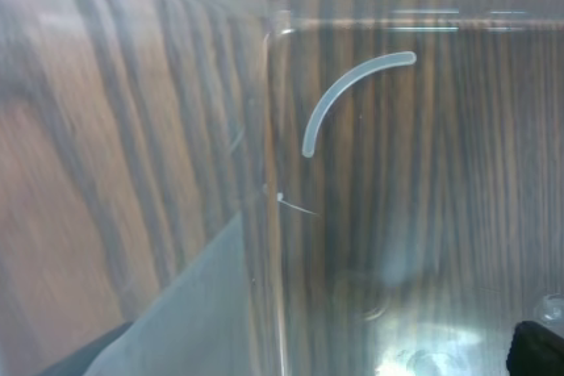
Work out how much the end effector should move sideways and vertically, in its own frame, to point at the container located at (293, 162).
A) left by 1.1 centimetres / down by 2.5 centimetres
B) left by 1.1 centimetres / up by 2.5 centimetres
B
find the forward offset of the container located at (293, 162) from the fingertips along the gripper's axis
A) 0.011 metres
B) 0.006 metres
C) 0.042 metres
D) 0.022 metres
C
